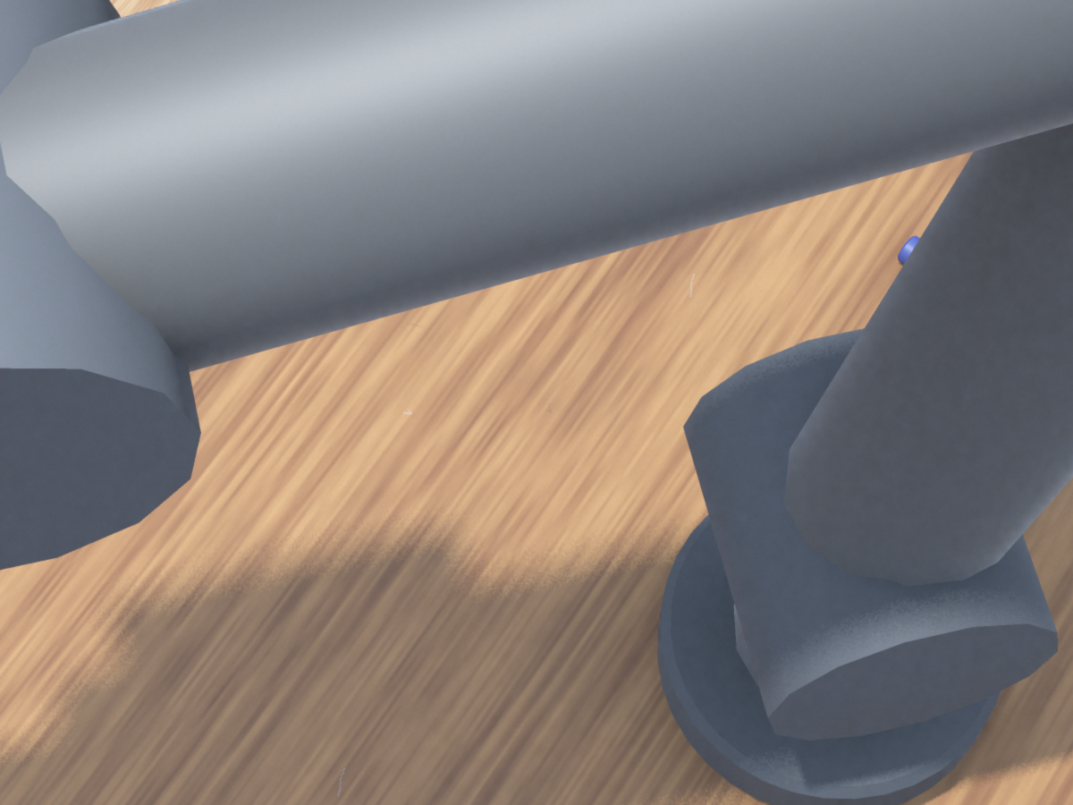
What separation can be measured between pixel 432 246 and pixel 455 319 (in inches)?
21.09

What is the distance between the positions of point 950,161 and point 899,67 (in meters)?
0.600

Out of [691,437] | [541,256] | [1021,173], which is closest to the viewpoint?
[541,256]

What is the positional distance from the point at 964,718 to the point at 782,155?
1.561 feet

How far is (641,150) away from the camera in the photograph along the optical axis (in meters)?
0.504

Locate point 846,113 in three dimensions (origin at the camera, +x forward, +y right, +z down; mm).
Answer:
(503, 67, -63)

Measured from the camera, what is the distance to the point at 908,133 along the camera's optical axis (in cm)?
51.2

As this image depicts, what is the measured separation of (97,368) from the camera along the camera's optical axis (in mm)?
495

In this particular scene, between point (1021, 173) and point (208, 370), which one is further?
point (208, 370)

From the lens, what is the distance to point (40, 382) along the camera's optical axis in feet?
1.614

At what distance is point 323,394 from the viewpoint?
103.4 centimetres

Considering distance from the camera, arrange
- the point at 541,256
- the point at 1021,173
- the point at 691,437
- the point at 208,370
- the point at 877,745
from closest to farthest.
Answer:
the point at 541,256 → the point at 1021,173 → the point at 691,437 → the point at 877,745 → the point at 208,370

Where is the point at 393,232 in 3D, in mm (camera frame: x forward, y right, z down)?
(509, -31, -38)

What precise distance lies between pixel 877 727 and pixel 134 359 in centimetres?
45.2

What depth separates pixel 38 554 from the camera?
57.1 centimetres

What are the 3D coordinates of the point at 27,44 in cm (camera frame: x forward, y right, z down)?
(52.6, -11.6, -8.2)

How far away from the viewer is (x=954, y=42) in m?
0.496

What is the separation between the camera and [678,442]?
1.024m

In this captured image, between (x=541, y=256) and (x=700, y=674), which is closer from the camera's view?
(x=541, y=256)

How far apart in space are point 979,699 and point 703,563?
13.8 centimetres

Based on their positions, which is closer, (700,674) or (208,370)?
(700,674)

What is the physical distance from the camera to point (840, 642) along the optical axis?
2.615 ft

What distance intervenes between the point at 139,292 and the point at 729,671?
48.0cm
